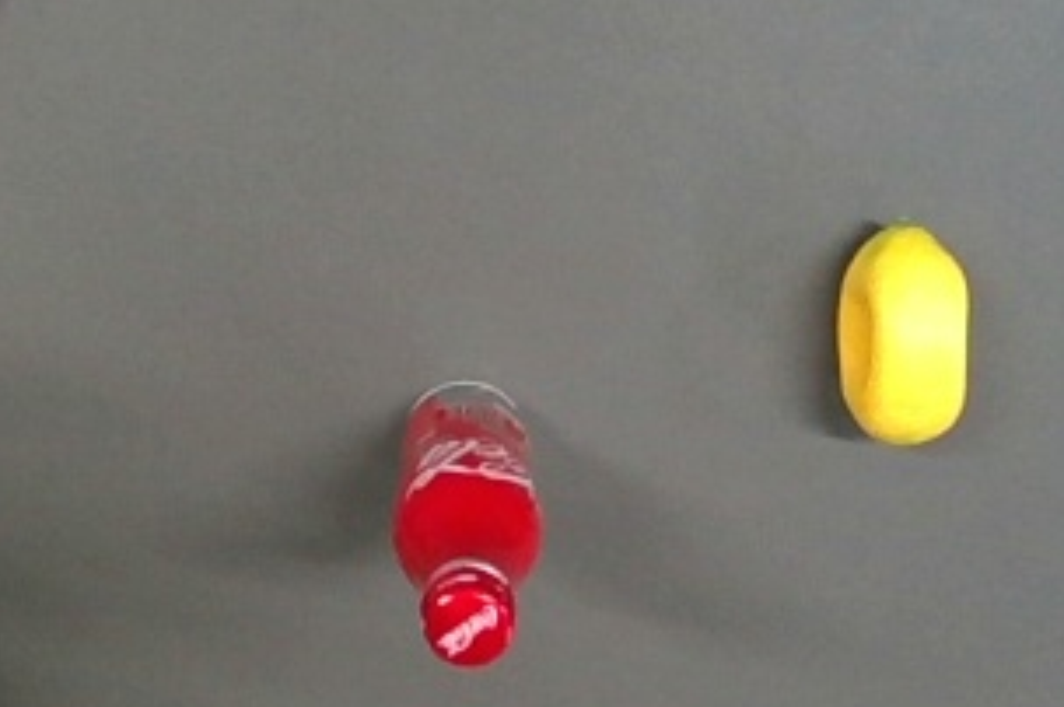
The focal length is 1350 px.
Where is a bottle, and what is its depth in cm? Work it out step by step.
Location: (467, 512)
Opposite edges: (393, 525), (540, 525)
Apparent size = 540 - 393 = 147 px
Physical size: about 4.9 cm
Distance = focal length * physical size / apparent size = 1350 * 4.9 / 147 = 45.0 cm
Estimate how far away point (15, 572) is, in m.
0.60
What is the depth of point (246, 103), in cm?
52.8
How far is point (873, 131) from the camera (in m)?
0.53
